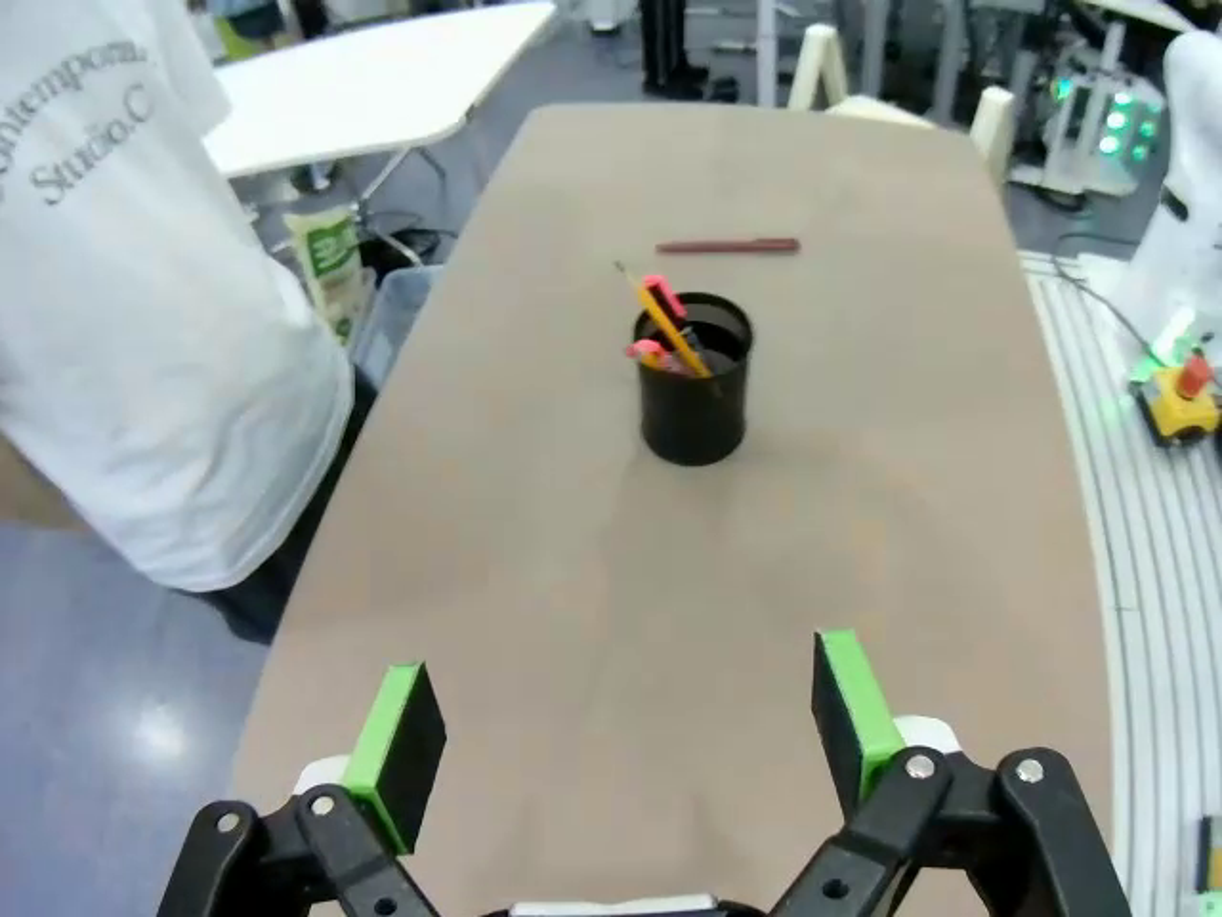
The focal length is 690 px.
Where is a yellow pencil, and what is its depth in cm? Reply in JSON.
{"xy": [655, 314], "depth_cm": 46.8}
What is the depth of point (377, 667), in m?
0.45
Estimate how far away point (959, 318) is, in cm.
57.9
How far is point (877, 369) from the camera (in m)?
0.55
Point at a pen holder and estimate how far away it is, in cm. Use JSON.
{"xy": [694, 421], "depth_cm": 47.5}
